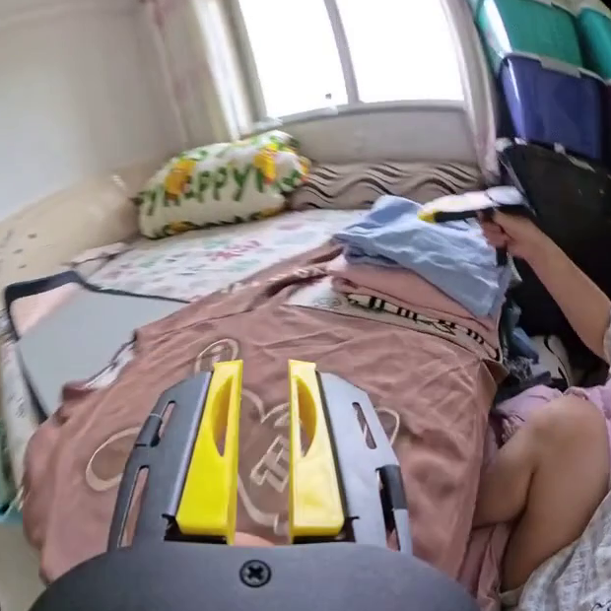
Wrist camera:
The camera is separated from the point at column 82, row 217 by 5.8 ft.
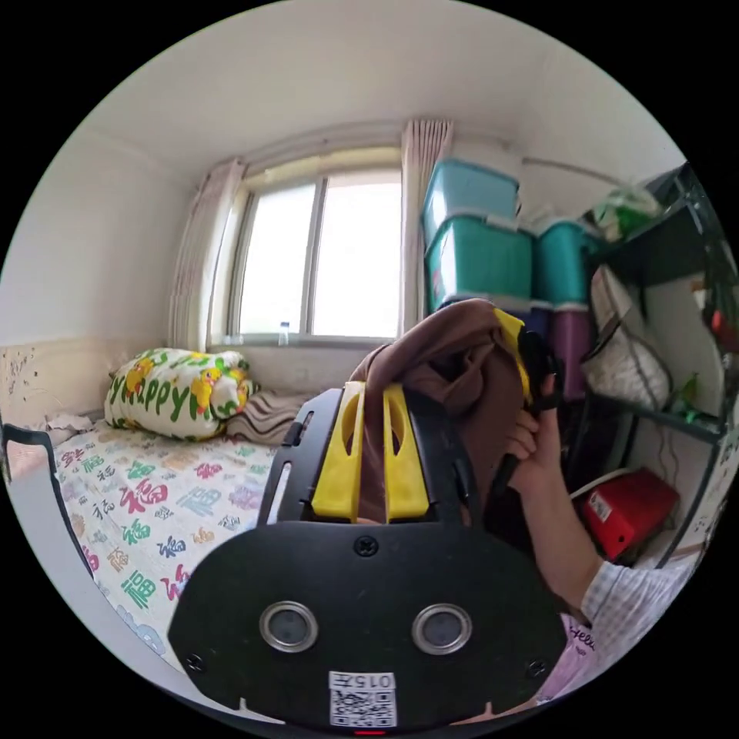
The camera is separated from the point at column 213, row 401 by 3.5 ft.
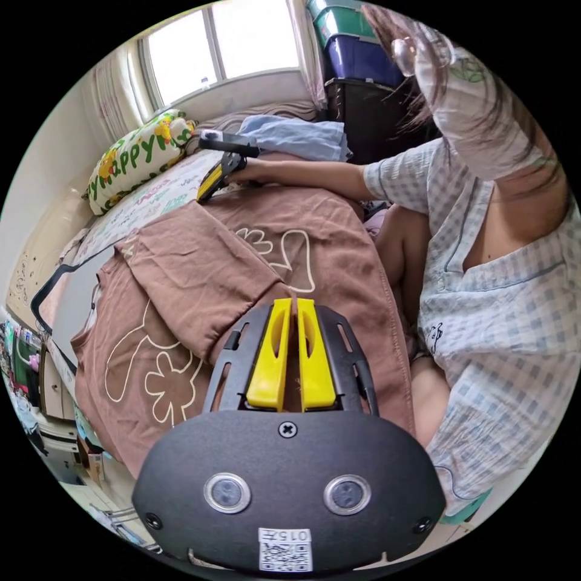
The camera is separated from the point at column 261, row 237 by 1.0 ft.
